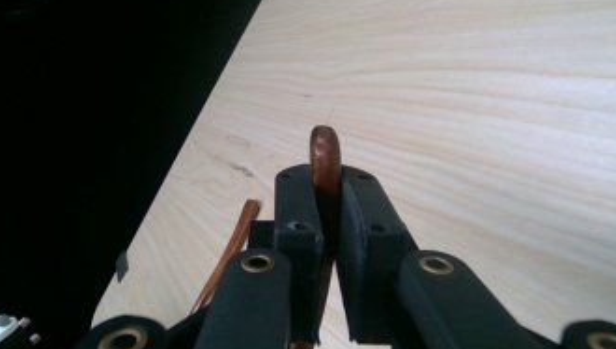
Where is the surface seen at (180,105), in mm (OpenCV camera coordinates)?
(-347, -187, 1074)

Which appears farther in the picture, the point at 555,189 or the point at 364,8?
the point at 364,8

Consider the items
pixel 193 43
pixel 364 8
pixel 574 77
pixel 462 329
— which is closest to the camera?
pixel 462 329

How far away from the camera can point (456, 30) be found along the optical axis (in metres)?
0.25

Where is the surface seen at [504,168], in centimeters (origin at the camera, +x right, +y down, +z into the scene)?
(8.8, -0.3, 18.7)

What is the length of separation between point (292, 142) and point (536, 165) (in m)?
0.19

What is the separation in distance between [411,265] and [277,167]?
0.26 meters

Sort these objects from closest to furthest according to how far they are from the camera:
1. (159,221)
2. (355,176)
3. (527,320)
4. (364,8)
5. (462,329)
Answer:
(462,329) < (355,176) < (527,320) < (364,8) < (159,221)

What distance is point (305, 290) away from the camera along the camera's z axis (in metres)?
0.08

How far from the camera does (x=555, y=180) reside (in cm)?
17.0

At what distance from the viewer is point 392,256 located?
7.5 cm

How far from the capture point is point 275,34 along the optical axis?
447 mm

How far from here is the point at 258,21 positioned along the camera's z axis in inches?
19.84

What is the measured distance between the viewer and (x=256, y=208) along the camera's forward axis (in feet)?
1.05

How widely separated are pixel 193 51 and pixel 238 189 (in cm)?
81.7

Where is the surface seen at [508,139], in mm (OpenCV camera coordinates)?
(92, -16, 192)

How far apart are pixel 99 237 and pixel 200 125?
2.336 feet

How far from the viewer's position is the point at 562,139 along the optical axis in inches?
6.87

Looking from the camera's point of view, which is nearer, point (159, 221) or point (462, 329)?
point (462, 329)

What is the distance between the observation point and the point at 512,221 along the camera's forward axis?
175 mm

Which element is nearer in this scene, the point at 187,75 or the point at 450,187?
the point at 450,187

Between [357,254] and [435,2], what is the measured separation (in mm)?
242

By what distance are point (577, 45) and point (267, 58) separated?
304 mm
